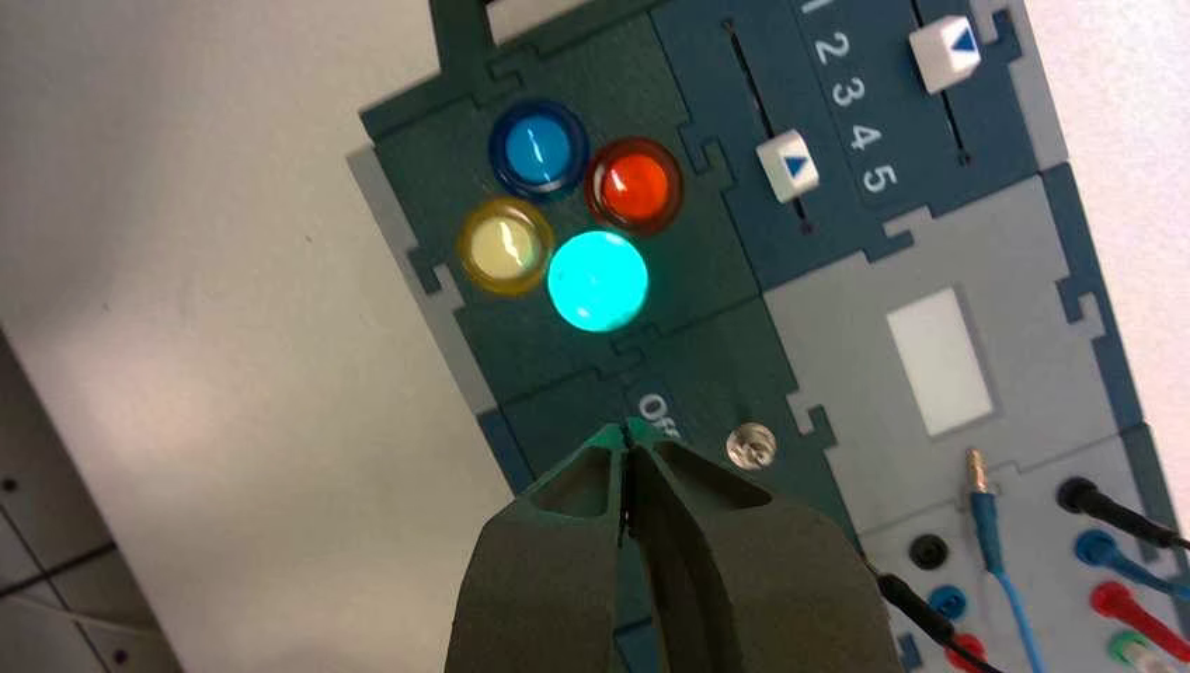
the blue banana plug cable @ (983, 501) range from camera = 20.6 centimeters
